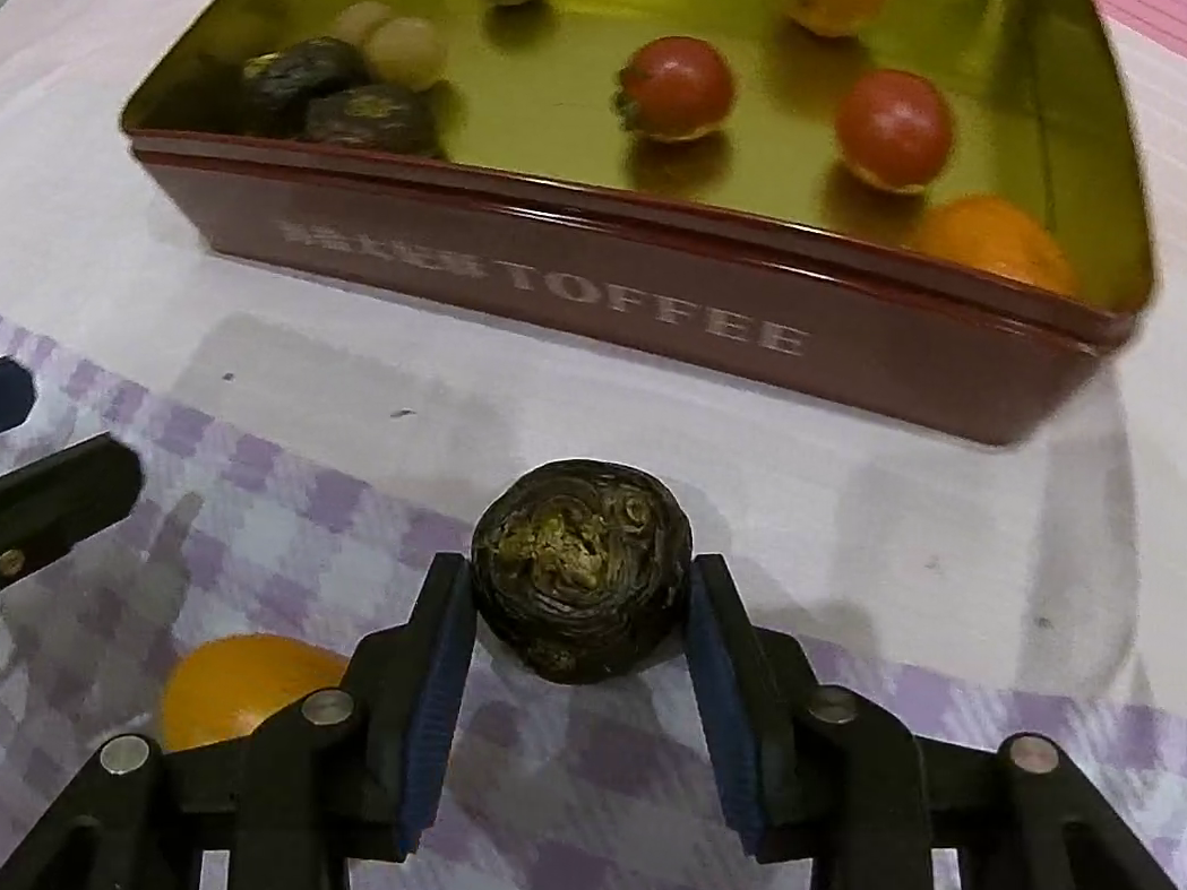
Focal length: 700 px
In terms of actual size, which is smaller: the tomato at (x=678, y=89) or the dark wrinkled round fruit at (x=583, y=554)? Answer: the tomato
Which direction on screen, down or up, brings the tomato at (x=678, y=89) to the dark wrinkled round fruit at (x=583, y=554)? Answer: down
